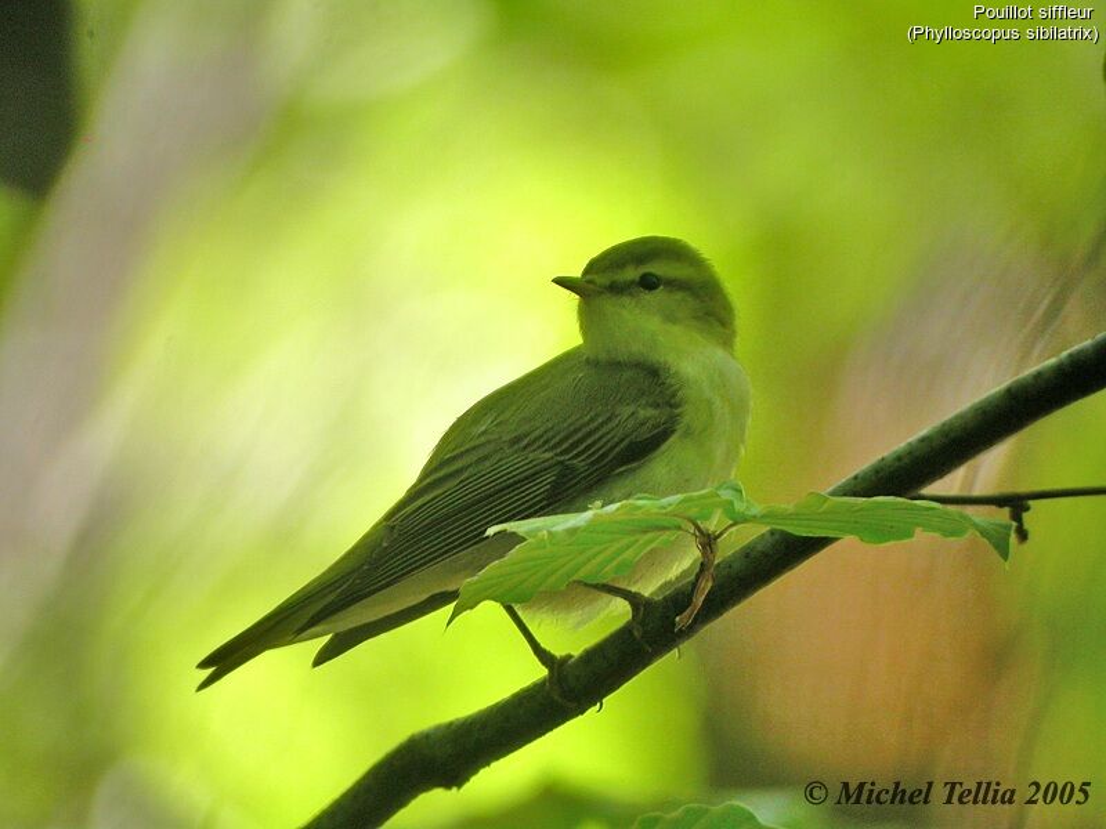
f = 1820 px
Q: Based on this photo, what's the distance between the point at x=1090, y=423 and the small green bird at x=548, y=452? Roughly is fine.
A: 8 centimeters.
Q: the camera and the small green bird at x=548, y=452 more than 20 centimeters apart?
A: Yes.
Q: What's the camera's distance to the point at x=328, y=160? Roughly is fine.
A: 32 centimeters.
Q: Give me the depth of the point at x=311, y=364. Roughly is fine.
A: 31 centimeters.
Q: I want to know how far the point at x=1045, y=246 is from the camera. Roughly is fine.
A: 29 centimeters.
